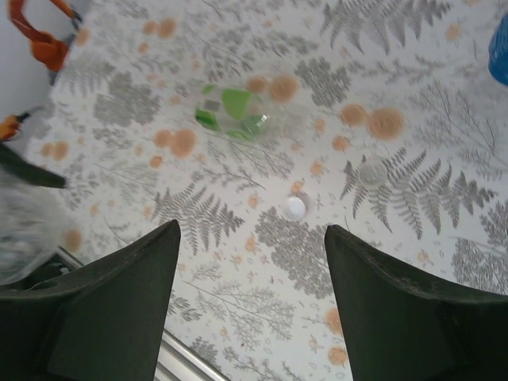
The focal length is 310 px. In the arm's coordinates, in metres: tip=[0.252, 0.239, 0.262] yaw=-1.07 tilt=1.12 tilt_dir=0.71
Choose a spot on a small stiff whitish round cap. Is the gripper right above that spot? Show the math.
Small stiff whitish round cap: at (295, 205)
Spot straight below the gripper: (335, 246)
Gap right in the image ~ -0.048 m
Gap up in the image ~ 0.051 m
Image right, in the arm's axes = (cos(yaw), sin(yaw)) = (cos(-1.07), sin(-1.07)) = (0.480, -0.877)
Image up, in the arm's axes = (-sin(yaw), cos(yaw)) = (0.877, 0.480)
Move = gap right * image right + gap up * image up = -0.048 * (0.480, -0.877) + 0.051 * (0.877, 0.480) = (0.022, 0.067) m
Target = tip + move = (0.252, 0.239) + (0.022, 0.067) = (0.274, 0.306) m
Length of the move = sqrt(0.022**2 + 0.067**2) = 0.071 m
Lined up (within 0.02 m)? 0.071 >= 0.02, so no
